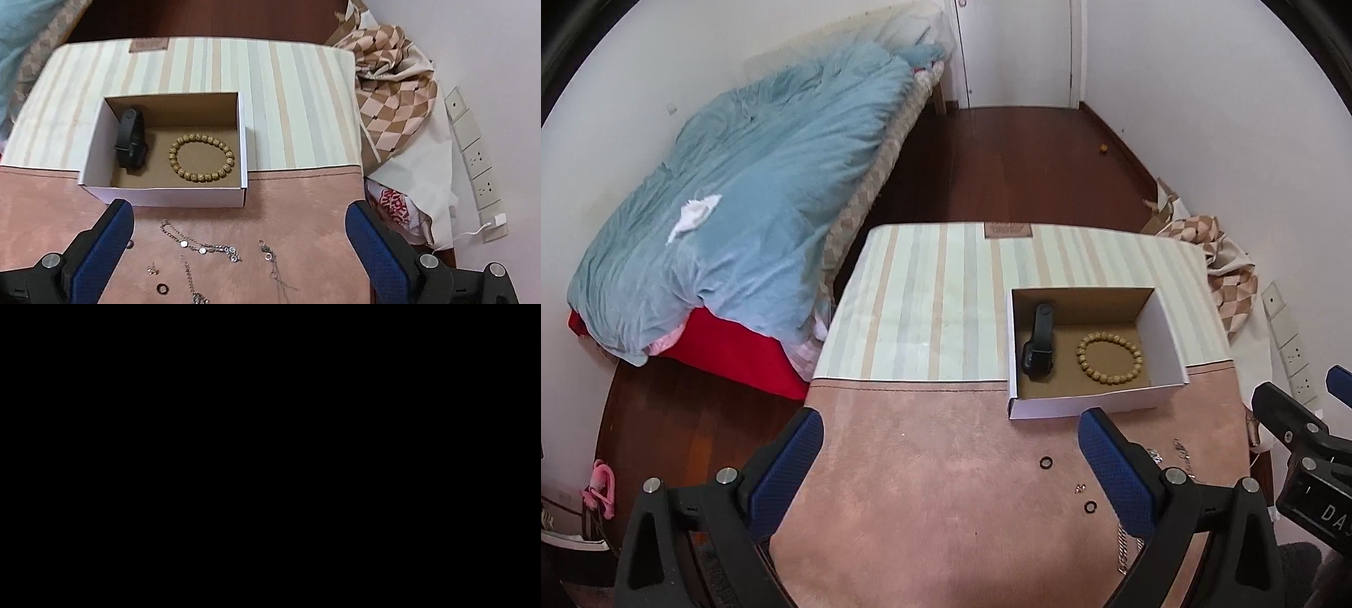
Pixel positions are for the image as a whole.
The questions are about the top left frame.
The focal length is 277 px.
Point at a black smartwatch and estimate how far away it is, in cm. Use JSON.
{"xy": [132, 144], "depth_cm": 31.2}
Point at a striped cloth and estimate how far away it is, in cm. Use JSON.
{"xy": [285, 72], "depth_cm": 43.4}
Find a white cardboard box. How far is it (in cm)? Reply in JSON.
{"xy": [161, 195], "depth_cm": 27.4}
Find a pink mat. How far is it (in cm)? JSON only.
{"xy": [285, 210], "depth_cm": 31.6}
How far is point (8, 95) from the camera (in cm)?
39.7
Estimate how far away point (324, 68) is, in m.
0.440
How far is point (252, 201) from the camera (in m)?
0.322
